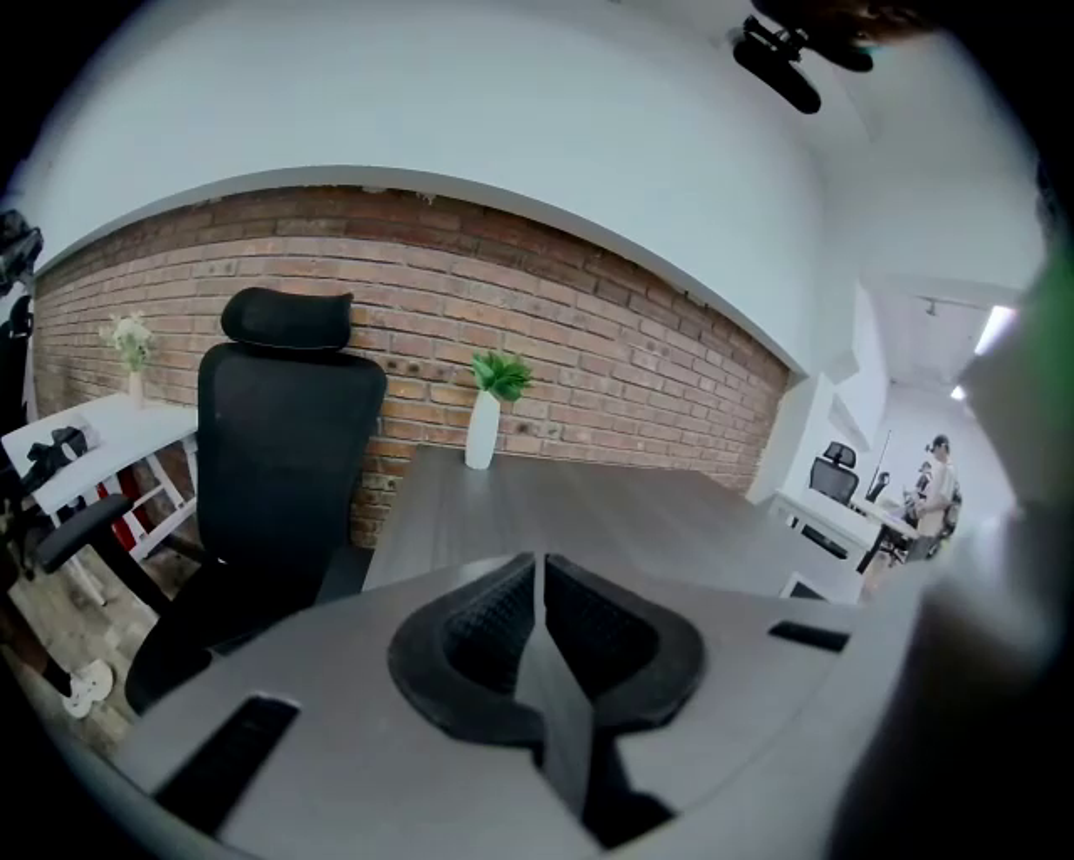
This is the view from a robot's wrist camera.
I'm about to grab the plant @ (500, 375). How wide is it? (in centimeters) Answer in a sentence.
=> The estimated width of the plant @ (500, 375) is 13.3 centimeters.
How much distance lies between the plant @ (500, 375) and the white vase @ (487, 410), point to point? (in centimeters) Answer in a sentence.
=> As the crow flies, the plant @ (500, 375) to the white vase @ (487, 410) is 9.1 centimeters.
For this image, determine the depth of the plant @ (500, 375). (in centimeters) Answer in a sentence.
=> The camera sees the plant @ (500, 375) at a depth of 57.9 centimeters.
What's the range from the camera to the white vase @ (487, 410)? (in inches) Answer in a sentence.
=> Relative to the camera, the white vase @ (487, 410) sits at a depth of 23.8 inches.
